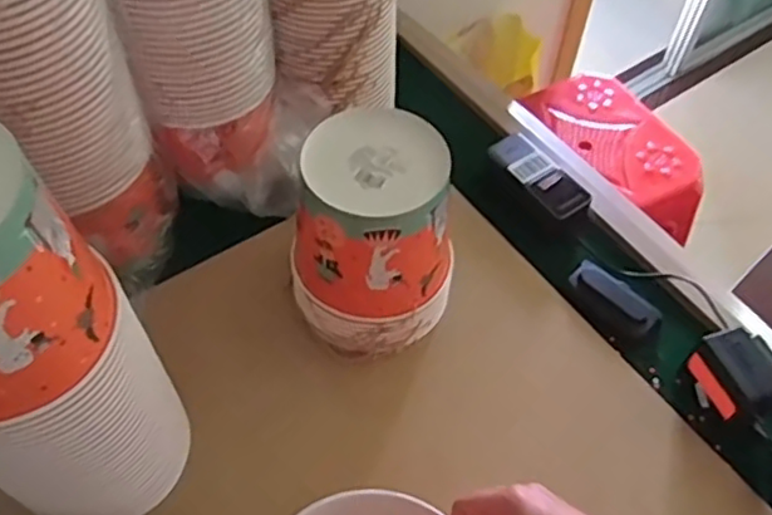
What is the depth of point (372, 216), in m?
0.615
